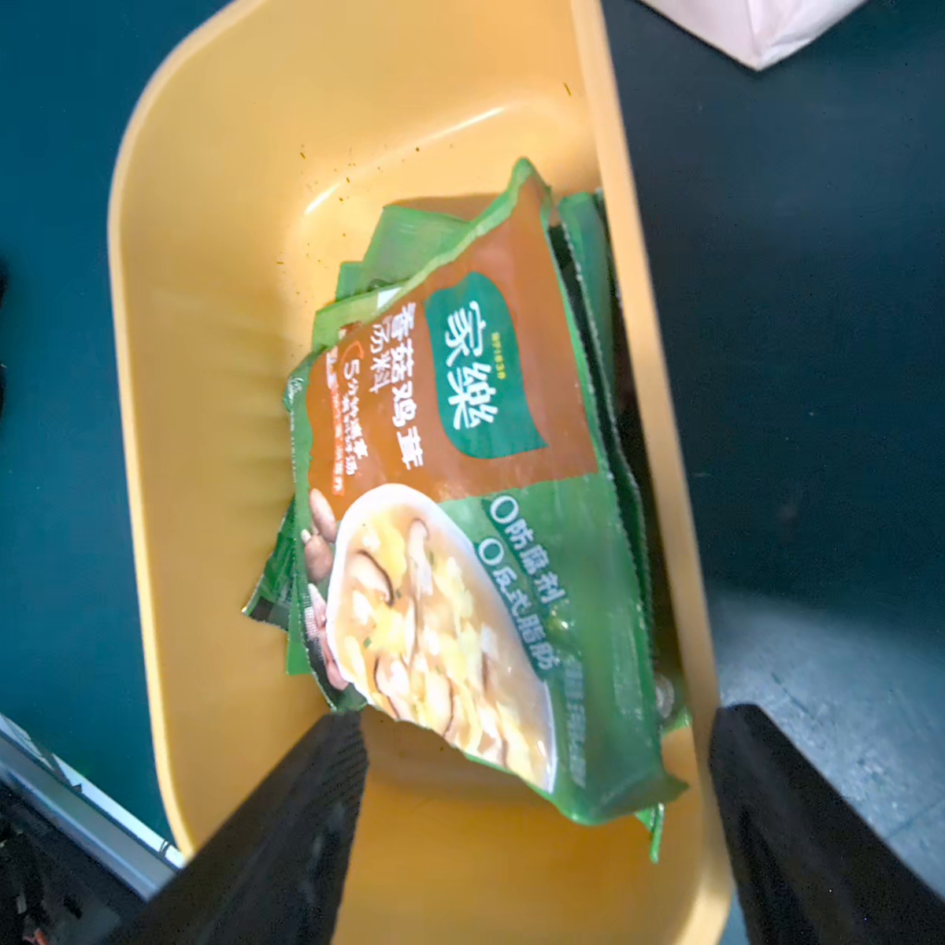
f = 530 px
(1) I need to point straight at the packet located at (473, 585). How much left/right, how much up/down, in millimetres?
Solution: Shift 11 mm left and 12 mm up.
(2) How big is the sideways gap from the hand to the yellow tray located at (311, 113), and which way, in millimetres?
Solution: Approximately 77 mm left.
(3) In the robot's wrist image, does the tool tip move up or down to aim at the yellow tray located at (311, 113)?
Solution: I'd say up.
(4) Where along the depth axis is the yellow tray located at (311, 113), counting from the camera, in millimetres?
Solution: Somewhere near 189 mm.
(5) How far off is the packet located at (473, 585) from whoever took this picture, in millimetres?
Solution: It's roughly 115 mm from the lens.
